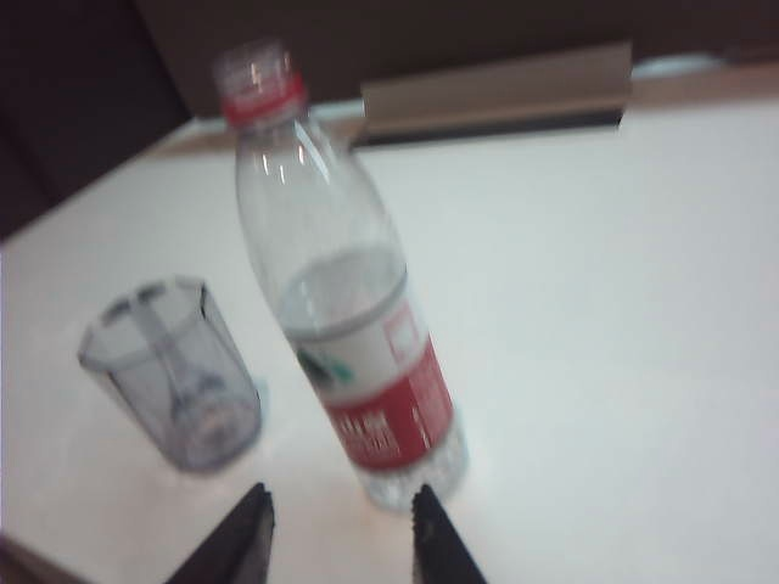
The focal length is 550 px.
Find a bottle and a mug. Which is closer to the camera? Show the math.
Bottle: at (347, 316), depth ≈ 22.8 cm
Mug: at (177, 378), depth ≈ 32.0 cm
Compare the depths: 22.8 < 32.0
Closer to the camera: bottle
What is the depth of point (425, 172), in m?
0.644
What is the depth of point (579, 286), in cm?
40.4
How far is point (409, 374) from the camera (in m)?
0.255
